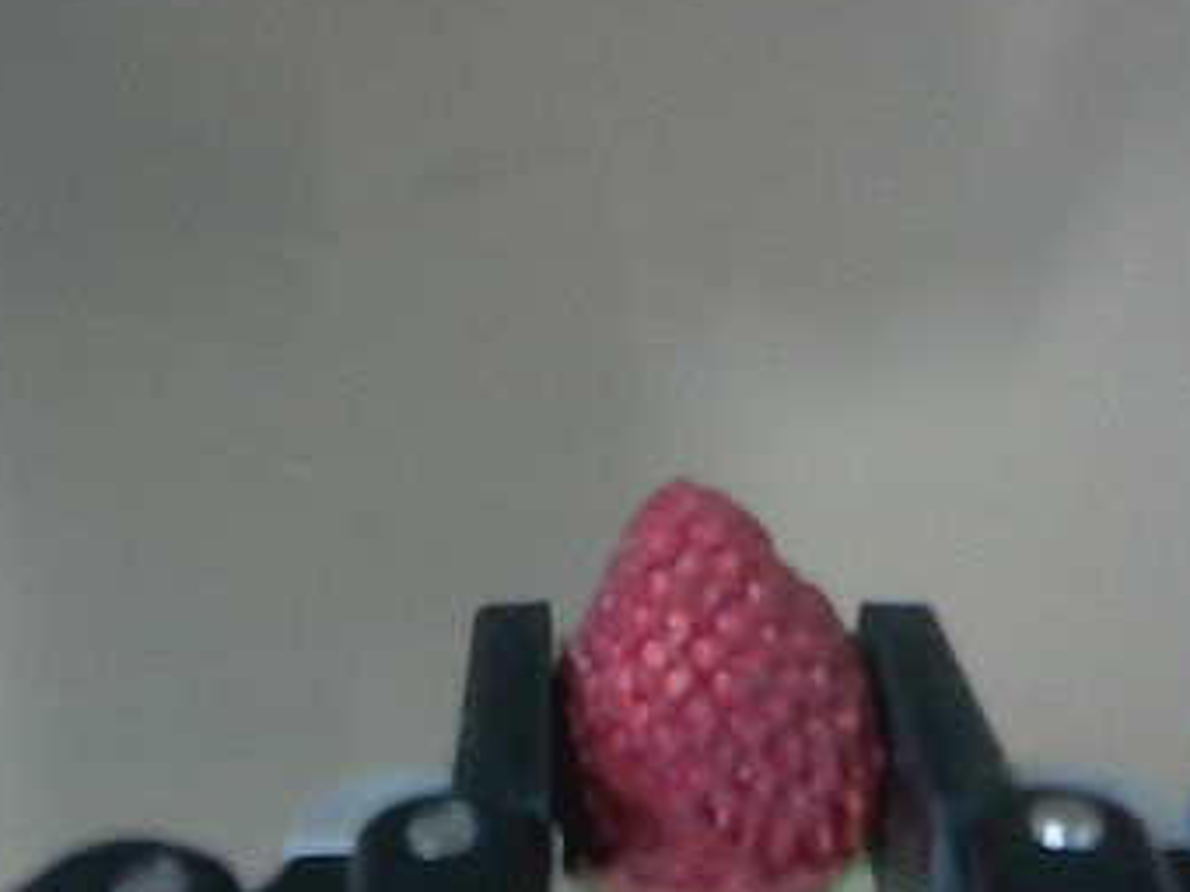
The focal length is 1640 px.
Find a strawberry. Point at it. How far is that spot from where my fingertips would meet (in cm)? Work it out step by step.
Where the fingertips would meet: at (709, 705), depth: about 15.9 cm
Strawberry: at (722, 732), depth: about 13.0 cm
Ahead = object depth - fingertip depth = 13.0 - 15.9 = -2.9 cm
Right of the fingertips: about -0.1 cm
Down from the fingertips: about -0.5 cm
Distance = sqrt(ahead^2 + right^2 + down^2) = sqrt((-2.9)^2 + (-0.1)^2 + (-0.5)^2) = 2.9 cm
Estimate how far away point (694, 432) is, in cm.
19.6
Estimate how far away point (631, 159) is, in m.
0.18
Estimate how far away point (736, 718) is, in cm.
13.0
